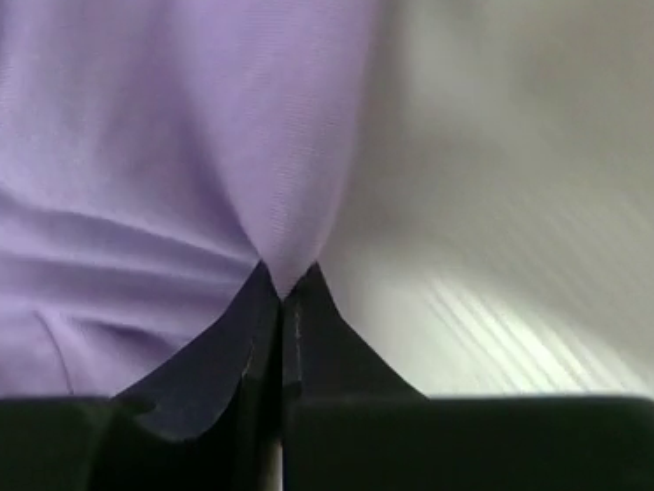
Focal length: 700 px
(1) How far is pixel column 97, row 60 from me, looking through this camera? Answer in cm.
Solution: About 17.6 cm.
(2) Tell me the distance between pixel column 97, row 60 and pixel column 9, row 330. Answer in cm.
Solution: About 8.8 cm.
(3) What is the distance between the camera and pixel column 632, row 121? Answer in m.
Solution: About 0.133 m.
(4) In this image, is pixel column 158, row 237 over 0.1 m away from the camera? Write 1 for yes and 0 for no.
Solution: 1
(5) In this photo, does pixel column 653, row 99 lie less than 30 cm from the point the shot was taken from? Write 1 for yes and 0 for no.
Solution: 1
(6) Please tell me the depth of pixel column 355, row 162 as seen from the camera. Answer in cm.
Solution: About 16.7 cm.
